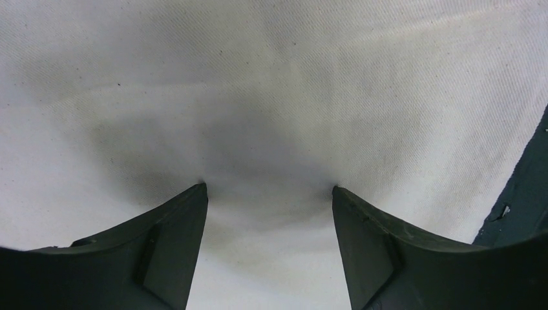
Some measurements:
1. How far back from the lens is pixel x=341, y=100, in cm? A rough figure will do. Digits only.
12
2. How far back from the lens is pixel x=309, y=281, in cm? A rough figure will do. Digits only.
22
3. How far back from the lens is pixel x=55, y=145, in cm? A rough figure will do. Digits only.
13
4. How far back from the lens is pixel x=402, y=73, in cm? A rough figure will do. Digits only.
11
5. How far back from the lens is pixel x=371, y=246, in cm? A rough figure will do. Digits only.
9
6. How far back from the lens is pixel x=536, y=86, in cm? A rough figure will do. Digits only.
11
